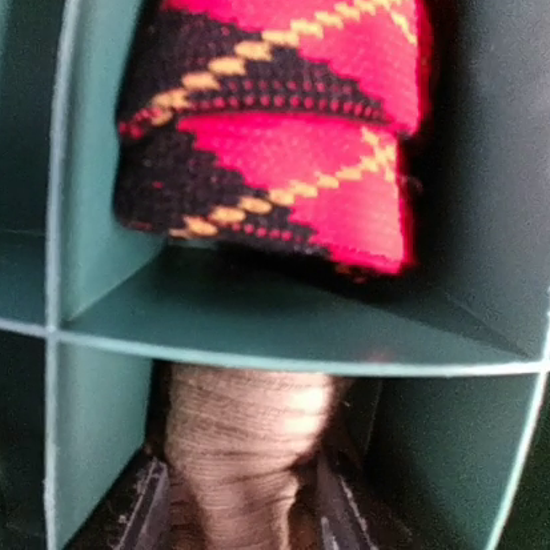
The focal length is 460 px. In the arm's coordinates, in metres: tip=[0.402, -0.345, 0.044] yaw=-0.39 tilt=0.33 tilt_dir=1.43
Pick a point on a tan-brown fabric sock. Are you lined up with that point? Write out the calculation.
Tan-brown fabric sock: pixel (244, 429)
Going straight down, the gripper lands at: (242, 474)
Error right in the picture ≈ 0.002 m
Error up in the picture ≈ 0.019 m
Picture right, in the arm's axes = (cos(yaw), sin(yaw)) = (cos(-0.39), sin(-0.39)) = (0.925, -0.380)
Picture up, in the arm's axes = (-sin(yaw), cos(yaw)) = (0.380, 0.925)
Move = error right × picture right + error up × picture up = 0.002 × (0.925, -0.380) + 0.019 × (0.380, 0.925) = (0.009, 0.017) m
Target = tip + move = (0.402, -0.345) + (0.009, 0.017) = (0.411, -0.328) m
Distance to move = √(0.009² + 0.017²) = 0.019 m
Lined up (within 0.02 m)? 0.019 < 0.02, so yes
